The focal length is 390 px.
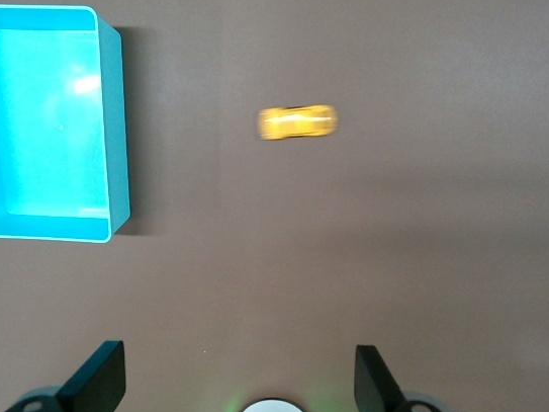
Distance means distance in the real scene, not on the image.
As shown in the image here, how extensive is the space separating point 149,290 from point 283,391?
318 mm

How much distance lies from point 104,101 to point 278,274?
0.388 metres

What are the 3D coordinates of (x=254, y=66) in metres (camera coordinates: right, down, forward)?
(-0.032, -0.216, 0.614)

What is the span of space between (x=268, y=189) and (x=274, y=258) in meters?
0.121

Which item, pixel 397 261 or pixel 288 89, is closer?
pixel 288 89

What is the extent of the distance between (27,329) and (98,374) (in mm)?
744

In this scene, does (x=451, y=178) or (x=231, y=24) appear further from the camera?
(x=451, y=178)

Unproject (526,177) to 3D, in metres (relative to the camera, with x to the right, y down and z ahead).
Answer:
(0.408, -0.046, 0.642)

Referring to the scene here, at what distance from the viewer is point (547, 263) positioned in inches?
26.45

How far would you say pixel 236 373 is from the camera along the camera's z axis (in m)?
0.728

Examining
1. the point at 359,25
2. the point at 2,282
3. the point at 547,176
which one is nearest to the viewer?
the point at 359,25

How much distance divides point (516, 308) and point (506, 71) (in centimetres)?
40.0

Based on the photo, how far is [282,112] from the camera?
628mm

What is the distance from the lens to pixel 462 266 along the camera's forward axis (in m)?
0.676

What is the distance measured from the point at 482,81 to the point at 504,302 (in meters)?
0.377

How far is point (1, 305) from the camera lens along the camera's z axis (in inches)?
27.89

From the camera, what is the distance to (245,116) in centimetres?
63.1

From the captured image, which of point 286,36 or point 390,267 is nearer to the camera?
point 286,36

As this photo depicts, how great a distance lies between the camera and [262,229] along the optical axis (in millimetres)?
668

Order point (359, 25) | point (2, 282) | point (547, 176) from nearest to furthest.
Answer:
point (359, 25) → point (547, 176) → point (2, 282)

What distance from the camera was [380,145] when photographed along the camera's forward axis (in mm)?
636

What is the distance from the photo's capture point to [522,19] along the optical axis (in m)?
0.595

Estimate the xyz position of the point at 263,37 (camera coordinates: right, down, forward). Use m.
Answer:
(-0.017, -0.256, 0.606)
